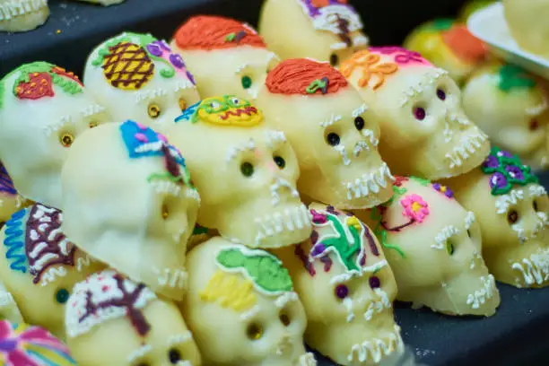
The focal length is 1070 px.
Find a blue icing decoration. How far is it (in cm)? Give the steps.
Pixel: (146, 142)
Opposite edges: (120, 129), (184, 160)
Span in the image = √((184 - 120)² + (160 - 129)²) = 71 px
Actual span ≈ 2.8 cm
Distance = focal length · actual span / span in the image = 1070 · 2.8 / 71 = 42.2 cm
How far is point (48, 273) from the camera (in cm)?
44.2
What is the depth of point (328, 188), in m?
0.479
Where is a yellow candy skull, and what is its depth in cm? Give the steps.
Pixel: (241, 172)
Opposite edges: (198, 104), (286, 244)
Span in the image = √((286 - 198)² + (244 - 104)²) = 165 px
Actual span ≈ 6.9 cm
Distance = focal length · actual span / span in the image = 1070 · 6.9 / 165 = 44.7 cm
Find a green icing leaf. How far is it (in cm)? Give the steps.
Pixel: (257, 268)
Opposite edges: (220, 251), (292, 285)
Span in the image = √((292 - 220)² + (285 - 251)²) = 80 px
Actual span ≈ 3.3 cm
Distance = focal length · actual span / span in the image = 1070 · 3.3 / 80 = 44.1 cm
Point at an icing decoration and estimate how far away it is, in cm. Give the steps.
Pixel: (216, 34)
Opposite edges: (176, 32), (260, 36)
Span in the image = √((260 - 176)² + (36 - 32)²) = 84 px
Actual span ≈ 4.2 cm
Distance = focal length · actual span / span in the image = 1070 · 4.2 / 84 = 53.5 cm
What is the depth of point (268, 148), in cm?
44.6
